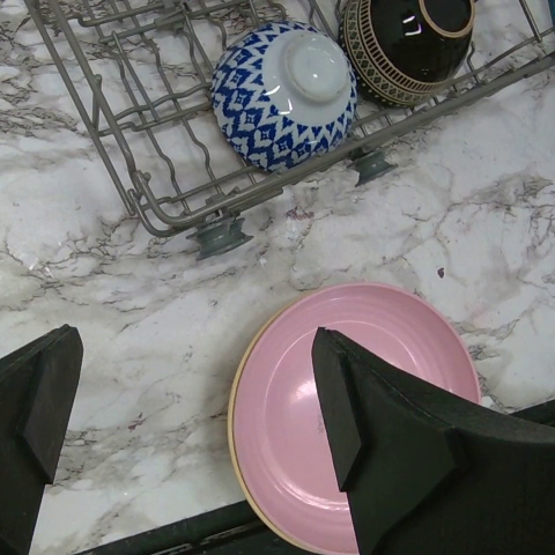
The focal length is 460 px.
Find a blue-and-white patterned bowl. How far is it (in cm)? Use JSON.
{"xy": [283, 80], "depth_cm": 30.3}
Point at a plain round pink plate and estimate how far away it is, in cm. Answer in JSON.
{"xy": [280, 456], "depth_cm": 33.5}
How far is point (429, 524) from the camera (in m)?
0.072
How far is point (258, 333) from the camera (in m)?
0.321
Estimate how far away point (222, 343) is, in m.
0.344
